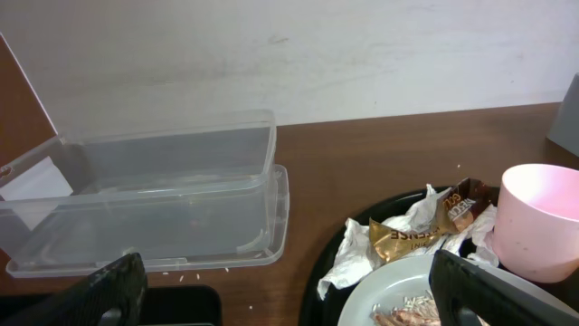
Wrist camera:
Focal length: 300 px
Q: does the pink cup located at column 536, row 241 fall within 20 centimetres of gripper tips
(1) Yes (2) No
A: (2) No
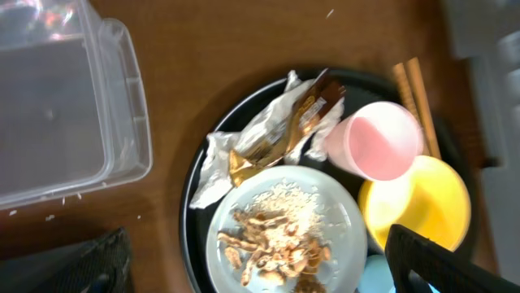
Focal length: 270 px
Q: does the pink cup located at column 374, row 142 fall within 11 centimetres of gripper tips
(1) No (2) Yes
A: (1) No
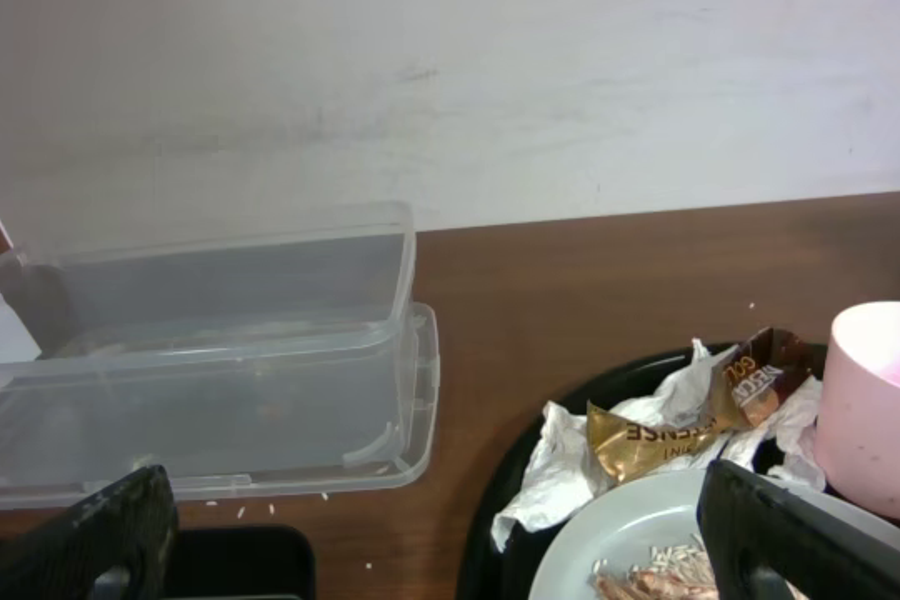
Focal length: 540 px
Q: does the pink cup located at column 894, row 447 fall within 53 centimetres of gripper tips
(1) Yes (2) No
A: (1) Yes
